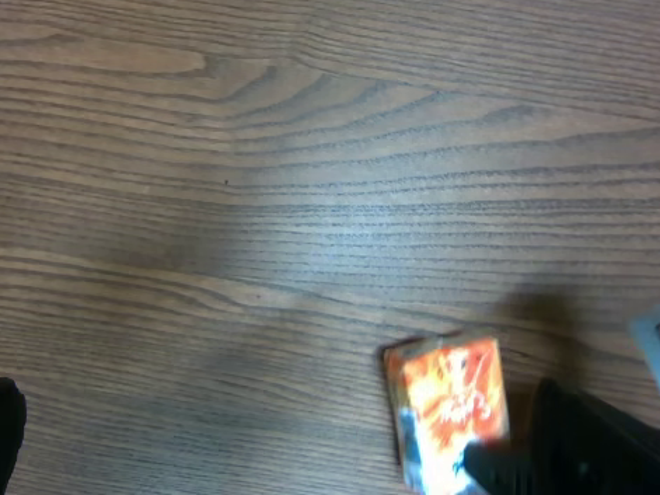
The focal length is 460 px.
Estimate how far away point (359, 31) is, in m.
0.254
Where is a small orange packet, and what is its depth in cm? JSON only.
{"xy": [442, 369], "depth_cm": 22.1}
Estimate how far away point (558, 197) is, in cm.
25.3
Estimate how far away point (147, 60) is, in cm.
25.2
